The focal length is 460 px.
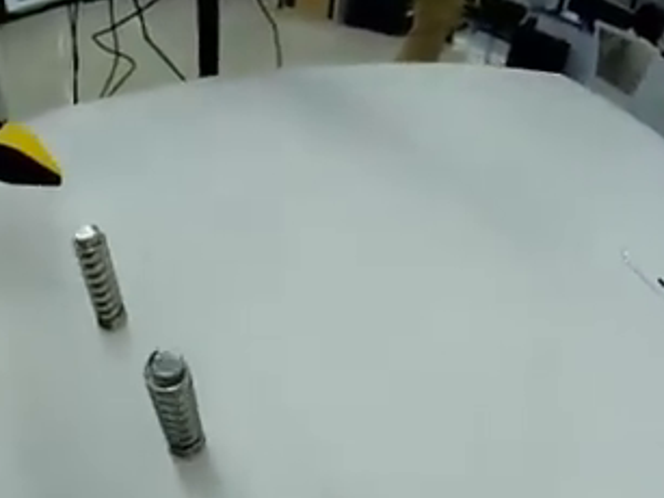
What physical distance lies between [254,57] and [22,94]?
5.095ft

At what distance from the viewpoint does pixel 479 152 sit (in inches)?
18.02

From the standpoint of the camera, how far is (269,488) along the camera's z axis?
16.3 centimetres

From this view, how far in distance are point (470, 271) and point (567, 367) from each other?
0.09 metres

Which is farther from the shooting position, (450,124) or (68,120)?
(450,124)

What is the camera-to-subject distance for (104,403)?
7.10 inches

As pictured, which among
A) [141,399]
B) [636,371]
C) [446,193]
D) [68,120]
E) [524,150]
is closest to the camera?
[141,399]

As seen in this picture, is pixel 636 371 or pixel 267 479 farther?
pixel 636 371

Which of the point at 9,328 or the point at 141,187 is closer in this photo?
the point at 9,328

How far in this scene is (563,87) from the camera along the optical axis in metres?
0.87

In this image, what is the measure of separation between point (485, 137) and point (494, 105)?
0.509 ft

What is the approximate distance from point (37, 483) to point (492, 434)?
20.8cm

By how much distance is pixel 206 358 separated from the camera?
0.21 metres

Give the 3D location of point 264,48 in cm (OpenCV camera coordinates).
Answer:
(-44.0, -150.2, 315.6)

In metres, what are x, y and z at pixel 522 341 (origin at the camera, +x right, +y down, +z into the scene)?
(0.113, 0.049, 0.250)

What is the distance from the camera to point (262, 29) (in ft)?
11.77

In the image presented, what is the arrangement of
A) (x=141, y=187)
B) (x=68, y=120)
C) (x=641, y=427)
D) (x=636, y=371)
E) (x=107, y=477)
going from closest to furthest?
(x=107, y=477), (x=641, y=427), (x=636, y=371), (x=141, y=187), (x=68, y=120)

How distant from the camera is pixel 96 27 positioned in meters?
3.06

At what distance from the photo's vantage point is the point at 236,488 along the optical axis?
16.0 cm

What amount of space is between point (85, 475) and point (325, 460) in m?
0.10

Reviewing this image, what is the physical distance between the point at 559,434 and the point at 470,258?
5.34 inches

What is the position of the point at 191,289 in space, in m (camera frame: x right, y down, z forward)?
(-0.078, 0.021, 0.247)

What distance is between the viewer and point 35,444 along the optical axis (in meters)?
0.16
